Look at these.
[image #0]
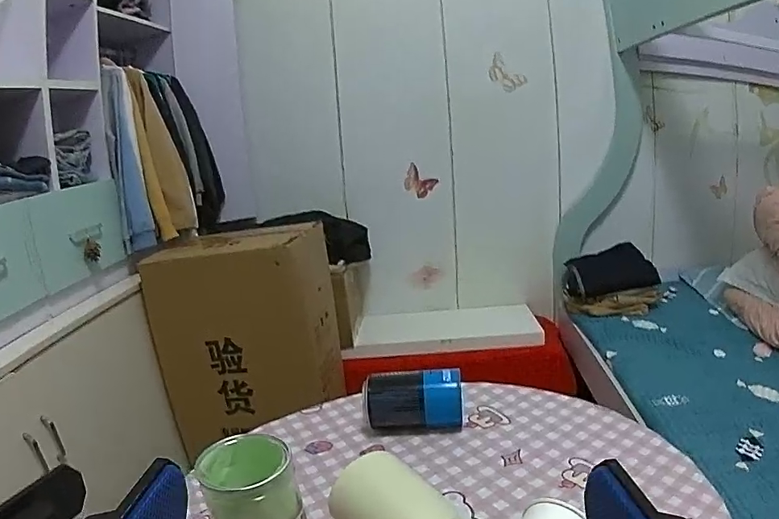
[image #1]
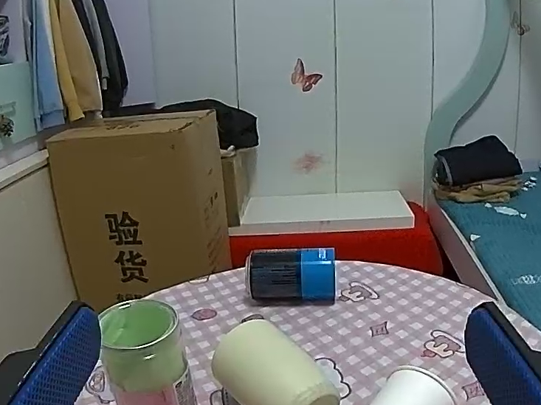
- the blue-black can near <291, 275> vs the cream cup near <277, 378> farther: blue-black can
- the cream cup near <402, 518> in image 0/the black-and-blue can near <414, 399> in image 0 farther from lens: black-and-blue can
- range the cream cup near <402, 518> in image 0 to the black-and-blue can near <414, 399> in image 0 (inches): 8
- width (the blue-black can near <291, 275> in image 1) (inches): 3
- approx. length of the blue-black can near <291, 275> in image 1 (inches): 4
